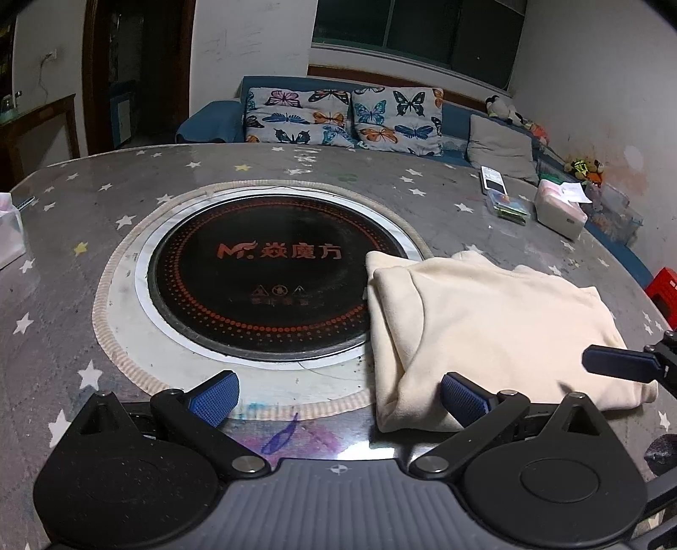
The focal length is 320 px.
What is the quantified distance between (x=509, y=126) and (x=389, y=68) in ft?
3.482

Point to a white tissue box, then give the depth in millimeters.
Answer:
[559,212], 416 millimeters

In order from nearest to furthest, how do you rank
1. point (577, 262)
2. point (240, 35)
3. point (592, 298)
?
point (592, 298) < point (577, 262) < point (240, 35)

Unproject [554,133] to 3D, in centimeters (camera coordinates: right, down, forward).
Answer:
(184.6, -140.7, 196.1)

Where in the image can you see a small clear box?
(510, 207)

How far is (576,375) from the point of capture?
18.3 centimetres

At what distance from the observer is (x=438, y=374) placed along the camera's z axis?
0.165 m

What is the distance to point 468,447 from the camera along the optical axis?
0.217 feet

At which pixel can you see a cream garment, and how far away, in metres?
(495, 330), 0.196 metres

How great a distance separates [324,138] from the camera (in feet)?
5.104

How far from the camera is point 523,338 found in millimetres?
203

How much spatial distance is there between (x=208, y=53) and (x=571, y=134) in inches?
108.65

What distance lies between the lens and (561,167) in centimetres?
184.6

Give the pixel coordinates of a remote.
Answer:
[493, 180]

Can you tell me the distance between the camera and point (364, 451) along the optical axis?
0.153 m

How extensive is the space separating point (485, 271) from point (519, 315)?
5.2 centimetres

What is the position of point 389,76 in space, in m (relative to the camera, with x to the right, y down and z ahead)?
(0.379, -1.690, 1.951)

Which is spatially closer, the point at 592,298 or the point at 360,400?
the point at 360,400

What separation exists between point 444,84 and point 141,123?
3153mm

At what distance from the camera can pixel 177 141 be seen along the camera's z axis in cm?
108.0

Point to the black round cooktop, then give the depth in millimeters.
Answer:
[262,275], 251 millimeters

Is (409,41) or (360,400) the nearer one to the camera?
(360,400)
